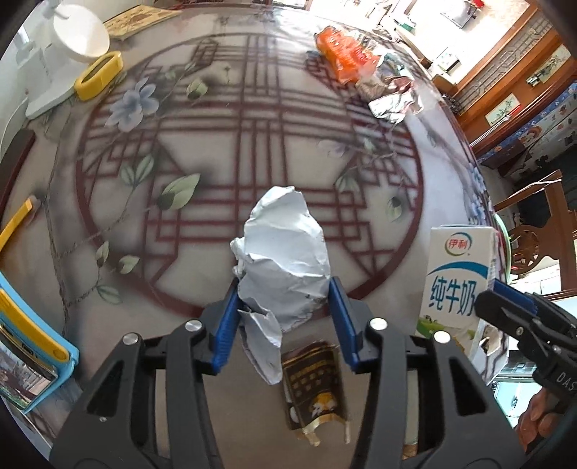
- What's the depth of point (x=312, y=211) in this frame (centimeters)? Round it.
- 20cm.
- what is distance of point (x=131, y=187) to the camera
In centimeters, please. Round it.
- 16cm.
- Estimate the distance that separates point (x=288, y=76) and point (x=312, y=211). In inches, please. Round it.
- 8in.
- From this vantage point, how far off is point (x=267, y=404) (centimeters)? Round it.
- 14cm.
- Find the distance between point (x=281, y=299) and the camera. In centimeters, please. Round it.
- 10cm.
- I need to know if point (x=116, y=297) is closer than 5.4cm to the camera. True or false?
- False.
